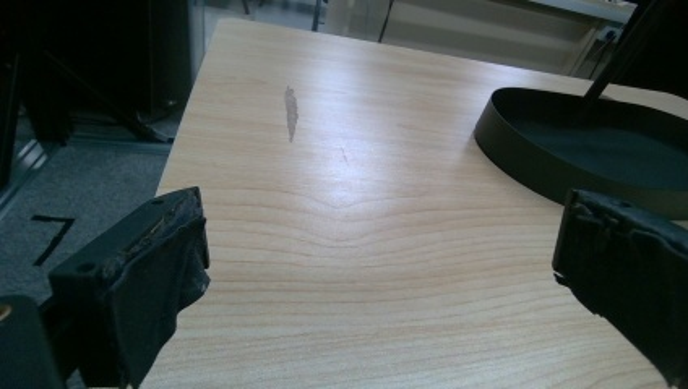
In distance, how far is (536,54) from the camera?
4.912ft

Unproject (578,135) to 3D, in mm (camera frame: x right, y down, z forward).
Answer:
(246, -63, 367)

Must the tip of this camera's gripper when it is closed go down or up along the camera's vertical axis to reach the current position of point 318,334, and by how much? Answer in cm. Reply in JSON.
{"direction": "down", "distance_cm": 5.4}

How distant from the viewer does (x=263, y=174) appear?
211mm

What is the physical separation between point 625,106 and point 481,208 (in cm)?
29.0

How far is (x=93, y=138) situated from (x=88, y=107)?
10.6 centimetres

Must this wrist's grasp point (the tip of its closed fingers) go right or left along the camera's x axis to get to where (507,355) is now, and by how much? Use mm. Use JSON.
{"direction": "right", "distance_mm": 60}

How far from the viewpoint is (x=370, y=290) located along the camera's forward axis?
0.161 m

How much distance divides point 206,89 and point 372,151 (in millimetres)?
142

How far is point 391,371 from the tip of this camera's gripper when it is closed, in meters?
0.070

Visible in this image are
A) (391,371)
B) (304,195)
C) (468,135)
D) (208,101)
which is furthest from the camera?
(468,135)

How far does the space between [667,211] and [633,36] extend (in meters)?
0.195

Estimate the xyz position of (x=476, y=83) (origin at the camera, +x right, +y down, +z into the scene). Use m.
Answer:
(0.166, -0.141, 0.443)

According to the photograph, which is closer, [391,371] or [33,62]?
[391,371]

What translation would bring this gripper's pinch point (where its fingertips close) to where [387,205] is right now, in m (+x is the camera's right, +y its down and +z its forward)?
(0.016, 0.004, 0.101)

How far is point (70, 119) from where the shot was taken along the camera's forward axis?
1179mm

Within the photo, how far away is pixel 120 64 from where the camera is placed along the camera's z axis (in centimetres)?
111.4

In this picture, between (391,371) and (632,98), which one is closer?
(391,371)

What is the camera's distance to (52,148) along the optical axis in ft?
3.773

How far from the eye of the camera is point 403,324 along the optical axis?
151 millimetres

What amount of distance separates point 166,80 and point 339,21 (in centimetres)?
66.5

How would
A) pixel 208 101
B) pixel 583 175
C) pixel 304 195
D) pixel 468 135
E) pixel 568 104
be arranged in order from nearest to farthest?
pixel 304 195 < pixel 583 175 < pixel 208 101 < pixel 468 135 < pixel 568 104

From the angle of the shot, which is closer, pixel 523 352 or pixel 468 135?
pixel 523 352

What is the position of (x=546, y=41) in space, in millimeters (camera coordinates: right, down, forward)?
(846, -645, 1466)

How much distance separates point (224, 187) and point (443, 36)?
1434 mm

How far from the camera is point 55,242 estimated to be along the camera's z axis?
2.911 ft

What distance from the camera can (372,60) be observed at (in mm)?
423
